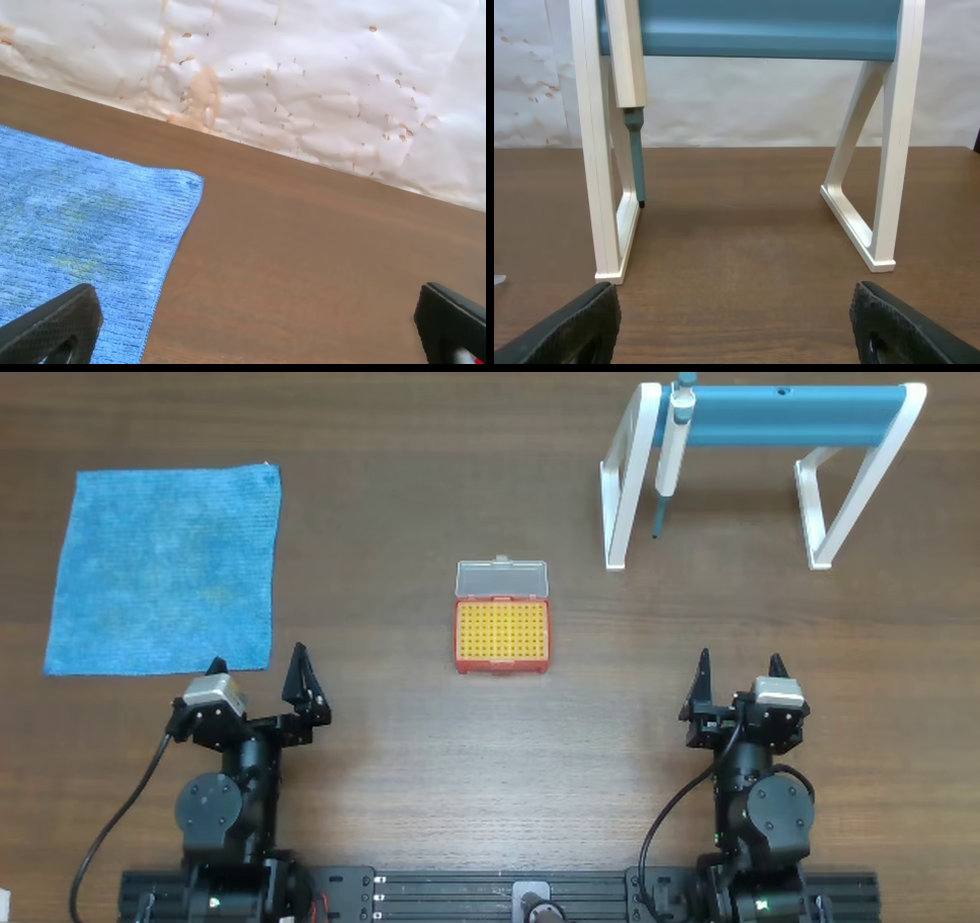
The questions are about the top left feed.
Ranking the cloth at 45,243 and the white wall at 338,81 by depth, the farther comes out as the white wall.
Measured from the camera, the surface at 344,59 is 54.2 cm away.
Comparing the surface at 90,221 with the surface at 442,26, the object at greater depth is the surface at 442,26.
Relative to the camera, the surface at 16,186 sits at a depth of 35.7 cm.
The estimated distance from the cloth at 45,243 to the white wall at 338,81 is 48.4 cm.
